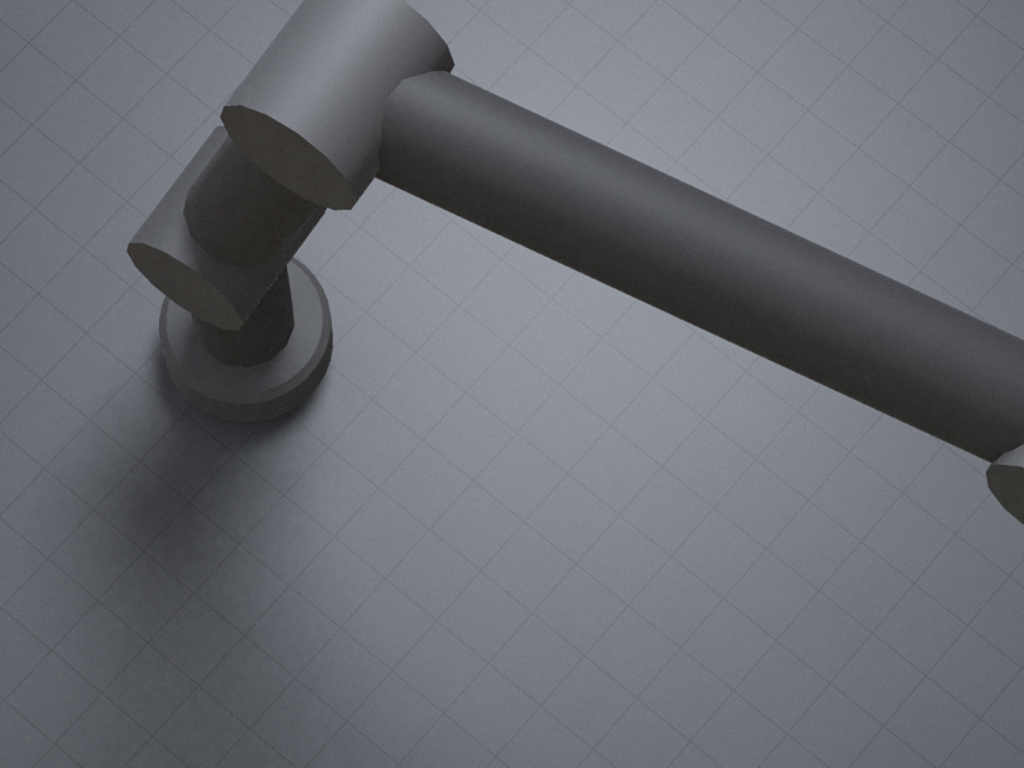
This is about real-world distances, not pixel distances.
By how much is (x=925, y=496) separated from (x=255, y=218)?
0.43m

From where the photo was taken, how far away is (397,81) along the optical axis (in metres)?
1.42

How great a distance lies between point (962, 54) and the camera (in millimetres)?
1891

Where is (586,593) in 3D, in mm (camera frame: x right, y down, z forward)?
(38, 107, 1782)

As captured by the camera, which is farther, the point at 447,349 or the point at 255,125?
the point at 447,349

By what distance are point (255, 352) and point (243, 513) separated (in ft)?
0.28

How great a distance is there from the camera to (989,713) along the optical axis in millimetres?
1761

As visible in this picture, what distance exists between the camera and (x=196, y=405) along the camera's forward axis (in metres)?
1.81

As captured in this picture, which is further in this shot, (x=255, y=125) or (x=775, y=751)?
(x=775, y=751)

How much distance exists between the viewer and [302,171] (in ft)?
4.71

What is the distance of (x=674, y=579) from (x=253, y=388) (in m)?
0.24

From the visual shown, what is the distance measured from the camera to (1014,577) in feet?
5.86

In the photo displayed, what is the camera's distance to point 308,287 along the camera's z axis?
1803 mm

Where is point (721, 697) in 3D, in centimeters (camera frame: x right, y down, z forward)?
(10.6, 15.8, 176.3)

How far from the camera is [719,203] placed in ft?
4.72

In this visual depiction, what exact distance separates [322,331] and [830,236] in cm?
27.7

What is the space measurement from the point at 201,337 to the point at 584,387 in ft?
0.66

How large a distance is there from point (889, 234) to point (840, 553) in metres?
0.18

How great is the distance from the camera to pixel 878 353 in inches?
56.21

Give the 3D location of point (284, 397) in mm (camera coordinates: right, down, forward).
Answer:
(-116, 7, 1791)
